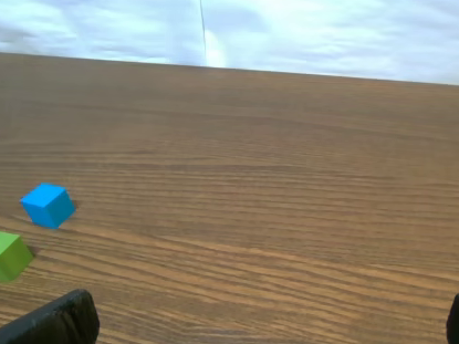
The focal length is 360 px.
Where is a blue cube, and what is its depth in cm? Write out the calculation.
Pixel: (48, 205)
Opposite edges: (37, 187), (61, 223)
Span in the image = √((61 − 37)² + (223 − 187)²) = 43 px
Physical span ≈ 3.8 cm
Distance = focal length × physical span ÷ span in the image = 360 × 3.8 ÷ 43 = 31.8 cm
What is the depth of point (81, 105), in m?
0.497
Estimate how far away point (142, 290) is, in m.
0.267
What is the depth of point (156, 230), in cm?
31.4
